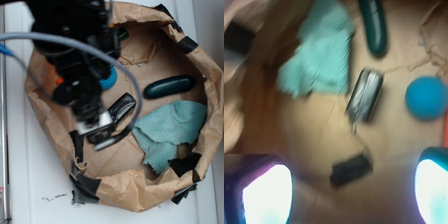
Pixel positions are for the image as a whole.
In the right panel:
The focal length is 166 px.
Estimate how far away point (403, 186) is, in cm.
17.5
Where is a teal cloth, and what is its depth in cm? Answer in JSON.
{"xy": [318, 49], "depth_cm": 17.0}
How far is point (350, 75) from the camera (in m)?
0.19
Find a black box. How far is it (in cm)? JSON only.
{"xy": [364, 94], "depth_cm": 15.2}
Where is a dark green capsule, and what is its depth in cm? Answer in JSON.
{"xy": [373, 20], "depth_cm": 16.7}
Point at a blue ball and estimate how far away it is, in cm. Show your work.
Location: (427, 98)
Edge pixels: (427, 76), (427, 120)
Size in pixels = 120 - 76 = 44 px
Actual size ~ 4.0 cm
Distance = focal length * actual size / size in pixels = 166 * 4.0 / 44 = 15.1 cm
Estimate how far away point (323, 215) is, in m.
0.20
